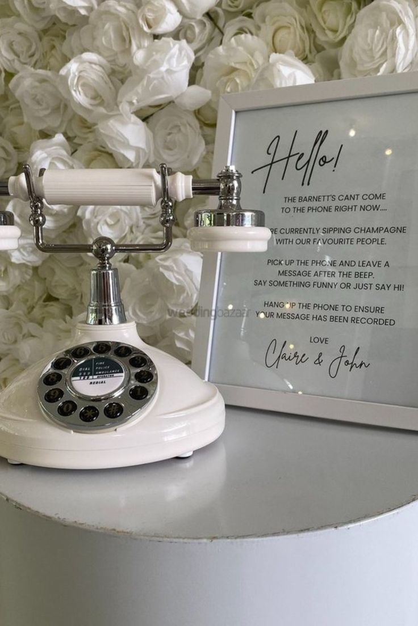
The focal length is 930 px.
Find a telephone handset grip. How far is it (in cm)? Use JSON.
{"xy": [101, 187], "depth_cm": 66.0}
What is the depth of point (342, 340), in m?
0.704
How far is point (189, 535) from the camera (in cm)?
54.5
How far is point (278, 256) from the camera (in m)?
0.737
